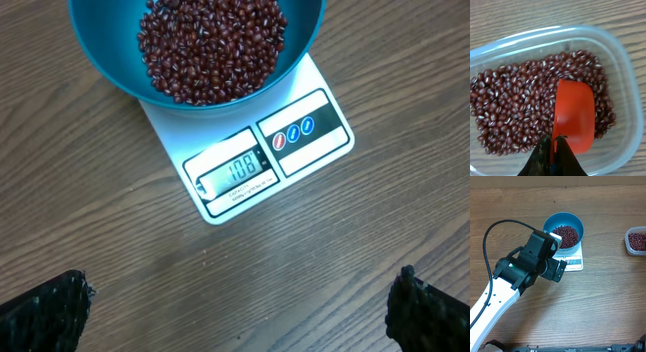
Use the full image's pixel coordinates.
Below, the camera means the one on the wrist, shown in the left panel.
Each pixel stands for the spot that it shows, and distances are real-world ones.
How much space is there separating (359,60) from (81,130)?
0.902ft

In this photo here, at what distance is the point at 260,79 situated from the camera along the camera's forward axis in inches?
10.15

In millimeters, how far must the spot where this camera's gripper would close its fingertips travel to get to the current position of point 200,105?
183

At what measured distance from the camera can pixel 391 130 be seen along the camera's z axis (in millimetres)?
295

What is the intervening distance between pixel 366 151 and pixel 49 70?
0.312 m

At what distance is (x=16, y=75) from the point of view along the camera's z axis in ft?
1.018

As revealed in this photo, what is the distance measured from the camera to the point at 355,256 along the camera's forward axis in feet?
0.925

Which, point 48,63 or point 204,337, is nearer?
point 204,337

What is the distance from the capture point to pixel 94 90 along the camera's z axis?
0.306 m

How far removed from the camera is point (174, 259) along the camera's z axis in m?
0.285

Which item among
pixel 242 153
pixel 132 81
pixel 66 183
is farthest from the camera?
pixel 66 183

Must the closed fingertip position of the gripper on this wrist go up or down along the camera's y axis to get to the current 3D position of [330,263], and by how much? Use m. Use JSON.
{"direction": "down", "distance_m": 0.045}

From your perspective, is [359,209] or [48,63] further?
[48,63]

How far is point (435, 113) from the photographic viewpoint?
29.6 centimetres

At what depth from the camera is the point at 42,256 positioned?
0.947 feet

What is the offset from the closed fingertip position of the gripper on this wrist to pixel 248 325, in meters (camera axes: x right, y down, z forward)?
(0.011, 0.097, 0.182)

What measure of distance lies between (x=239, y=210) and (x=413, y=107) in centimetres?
19.4

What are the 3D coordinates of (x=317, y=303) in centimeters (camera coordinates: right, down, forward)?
(7.3, 11.3, 27.8)

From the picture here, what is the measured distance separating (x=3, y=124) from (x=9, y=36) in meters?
0.089

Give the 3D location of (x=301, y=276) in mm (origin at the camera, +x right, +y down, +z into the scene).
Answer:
(60, 90, 281)

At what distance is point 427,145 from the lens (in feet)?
0.959

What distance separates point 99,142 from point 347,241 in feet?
0.809

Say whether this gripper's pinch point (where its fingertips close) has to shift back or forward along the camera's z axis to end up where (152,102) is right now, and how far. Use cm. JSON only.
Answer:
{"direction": "forward", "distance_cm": 10.2}

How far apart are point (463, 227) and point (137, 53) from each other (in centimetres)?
32.6

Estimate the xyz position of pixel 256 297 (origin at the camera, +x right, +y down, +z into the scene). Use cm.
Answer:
(1.9, 10.8, 28.0)

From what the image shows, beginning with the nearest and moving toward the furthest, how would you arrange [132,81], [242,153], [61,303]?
[61,303] < [132,81] < [242,153]

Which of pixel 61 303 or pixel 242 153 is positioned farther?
pixel 242 153
